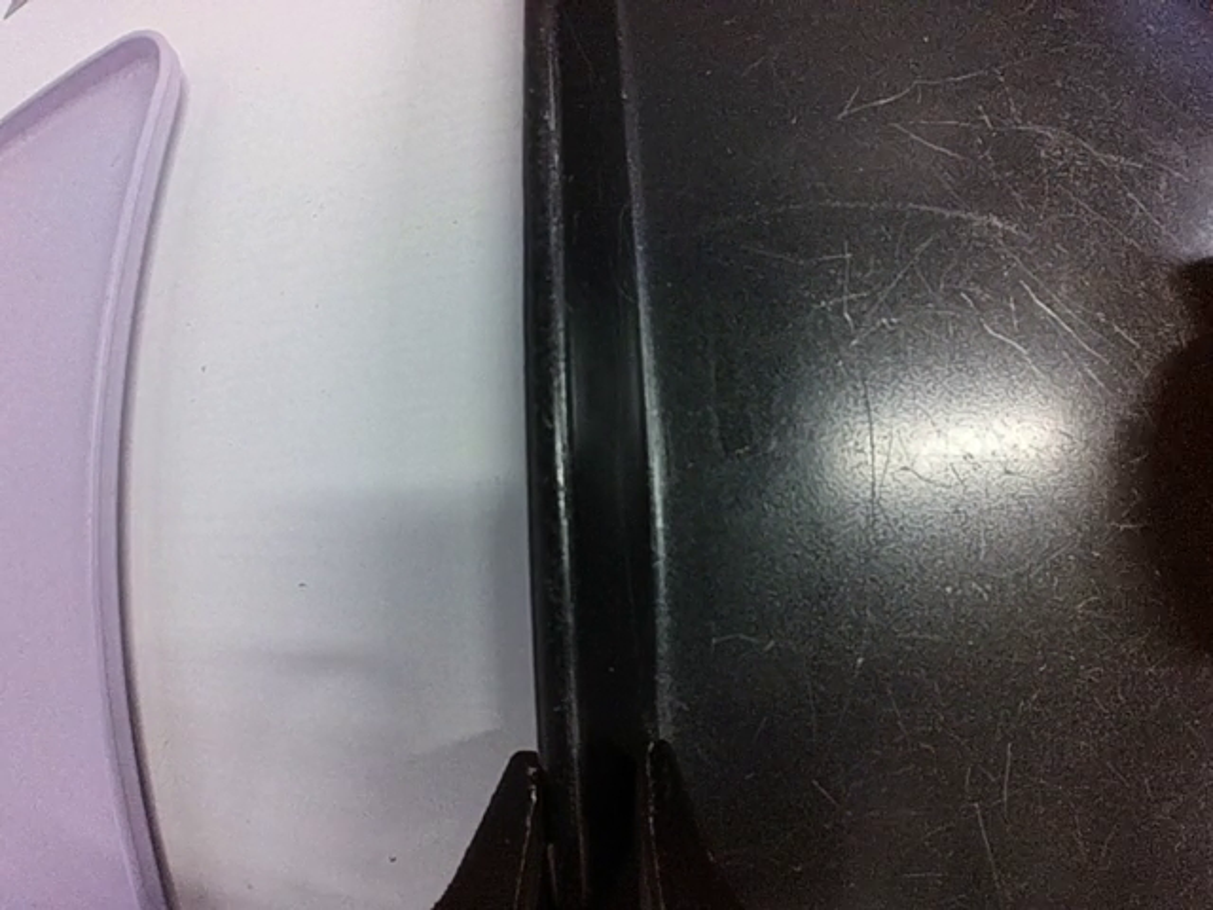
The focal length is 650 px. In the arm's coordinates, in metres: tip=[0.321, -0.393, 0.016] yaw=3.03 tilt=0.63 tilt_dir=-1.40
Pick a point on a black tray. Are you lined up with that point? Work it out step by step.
Black tray: at (869, 289)
Spot straight below the gripper: (585, 778)
Gap right in the image ≈ 0.048 m
Gap up in the image ≈ 0.080 m
Image right, in the arm's axes = (cos(yaw), sin(yaw)) = (cos(3.03), sin(3.03)) = (-0.994, 0.111)
Image up, in the arm's axes = (-sin(yaw), cos(yaw)) = (-0.111, -0.994)
Move = gap right × image right + gap up × image up = 0.048 × (-0.994, 0.111) + 0.080 × (-0.111, -0.994) = (-0.057, -0.074) m
New position = tip + move = (0.321, -0.393) + (-0.057, -0.074) = (0.264, -0.467) m
Distance to move = √((-0.057)² + (-0.074)²) = 0.093 m
Lined up (within 0.02 m)? 0.093 ≥ 0.02, so no
